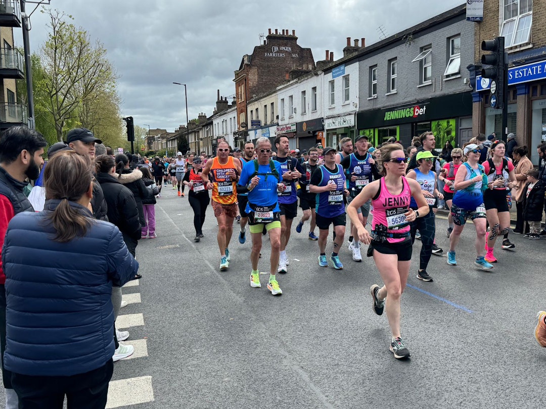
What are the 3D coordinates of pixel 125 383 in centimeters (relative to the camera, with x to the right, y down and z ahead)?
(-115, 139, 384)

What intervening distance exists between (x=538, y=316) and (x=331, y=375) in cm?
197

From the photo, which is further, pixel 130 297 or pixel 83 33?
pixel 83 33

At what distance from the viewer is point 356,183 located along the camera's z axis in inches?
330

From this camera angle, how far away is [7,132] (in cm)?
290

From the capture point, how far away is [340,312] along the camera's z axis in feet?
17.4

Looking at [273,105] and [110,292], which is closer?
[110,292]

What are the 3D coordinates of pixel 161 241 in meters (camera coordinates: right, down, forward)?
(-2.33, 0.78, 10.29)

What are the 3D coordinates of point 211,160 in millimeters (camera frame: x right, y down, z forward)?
(-1011, -729, 8101)

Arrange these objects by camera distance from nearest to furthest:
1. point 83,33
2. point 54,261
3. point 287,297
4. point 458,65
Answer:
point 54,261 < point 287,297 < point 458,65 < point 83,33

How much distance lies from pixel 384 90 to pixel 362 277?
1981 cm

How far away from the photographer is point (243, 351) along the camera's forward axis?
4.34m

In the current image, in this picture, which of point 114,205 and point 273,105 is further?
point 273,105

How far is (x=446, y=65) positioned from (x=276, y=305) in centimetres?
1750

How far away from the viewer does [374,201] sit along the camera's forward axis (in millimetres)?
4505

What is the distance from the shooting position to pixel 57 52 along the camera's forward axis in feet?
99.3

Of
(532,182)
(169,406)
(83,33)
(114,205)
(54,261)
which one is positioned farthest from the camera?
(83,33)

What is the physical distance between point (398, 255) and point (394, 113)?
2048cm

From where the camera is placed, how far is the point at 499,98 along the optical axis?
36.4ft

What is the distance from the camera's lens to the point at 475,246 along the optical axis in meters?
7.82

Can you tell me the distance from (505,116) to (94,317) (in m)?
11.4

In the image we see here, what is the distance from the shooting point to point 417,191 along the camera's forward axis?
4.75 metres

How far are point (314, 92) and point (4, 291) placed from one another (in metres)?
32.4
